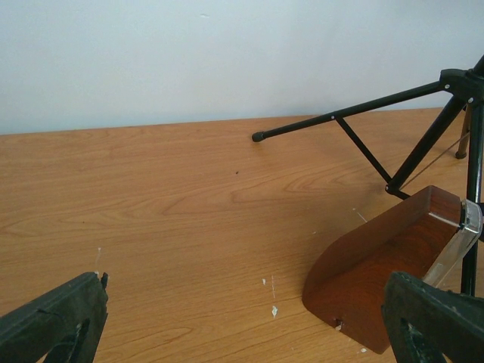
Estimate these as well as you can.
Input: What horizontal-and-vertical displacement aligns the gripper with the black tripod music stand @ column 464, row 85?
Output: Aiming the tool tip at the black tripod music stand @ column 464, row 85 without moving forward requires 26.0 cm to the right and 3.1 cm up.
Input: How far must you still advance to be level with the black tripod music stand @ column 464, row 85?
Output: Along where the gripper points, the separation between its tips and the black tripod music stand @ column 464, row 85 is 29.1 cm.
